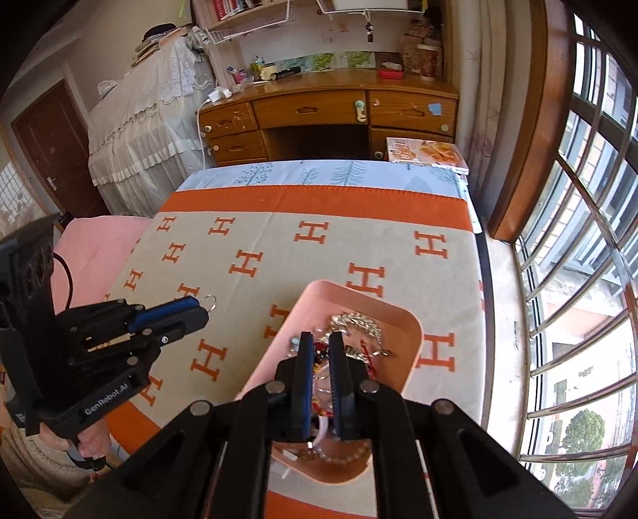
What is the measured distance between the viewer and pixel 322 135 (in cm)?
98.3

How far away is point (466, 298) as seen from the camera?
26.0 centimetres

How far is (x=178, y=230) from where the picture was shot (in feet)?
1.421

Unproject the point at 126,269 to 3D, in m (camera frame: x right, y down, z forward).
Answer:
(-0.415, -0.012, 0.403)

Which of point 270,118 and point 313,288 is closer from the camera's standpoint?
point 313,288

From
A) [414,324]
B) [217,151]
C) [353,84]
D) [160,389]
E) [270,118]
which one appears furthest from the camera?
[217,151]

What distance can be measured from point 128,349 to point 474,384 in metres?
0.303

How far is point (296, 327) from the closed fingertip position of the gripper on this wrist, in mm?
126

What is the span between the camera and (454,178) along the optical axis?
1.290 feet

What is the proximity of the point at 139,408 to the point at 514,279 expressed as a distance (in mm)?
993

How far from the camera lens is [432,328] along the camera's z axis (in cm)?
24.9

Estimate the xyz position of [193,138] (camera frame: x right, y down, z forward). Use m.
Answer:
(-0.691, -0.750, 1.060)

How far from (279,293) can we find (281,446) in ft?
0.611

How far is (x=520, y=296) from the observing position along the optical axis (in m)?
0.583

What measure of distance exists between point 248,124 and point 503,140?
41.33 inches

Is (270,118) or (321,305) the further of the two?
(270,118)

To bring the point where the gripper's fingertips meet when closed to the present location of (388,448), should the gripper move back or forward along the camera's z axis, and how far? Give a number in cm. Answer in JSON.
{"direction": "back", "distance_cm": 8.3}

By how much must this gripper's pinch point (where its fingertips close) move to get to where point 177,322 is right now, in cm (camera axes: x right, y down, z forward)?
(-9.9, -0.4, 1.7)

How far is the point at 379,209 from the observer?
0.366 metres

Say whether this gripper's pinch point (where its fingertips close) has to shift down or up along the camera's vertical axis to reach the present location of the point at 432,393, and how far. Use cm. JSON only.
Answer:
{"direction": "down", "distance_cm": 8.5}

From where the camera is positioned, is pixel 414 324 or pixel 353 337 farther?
pixel 353 337

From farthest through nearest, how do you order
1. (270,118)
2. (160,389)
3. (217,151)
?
(217,151), (270,118), (160,389)

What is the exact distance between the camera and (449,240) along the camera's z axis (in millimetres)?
311

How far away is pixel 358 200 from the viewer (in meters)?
0.387

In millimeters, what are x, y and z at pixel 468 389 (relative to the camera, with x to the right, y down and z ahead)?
(157, 120, 202)

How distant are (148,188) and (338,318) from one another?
1.679m

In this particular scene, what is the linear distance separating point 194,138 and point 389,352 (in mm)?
1399
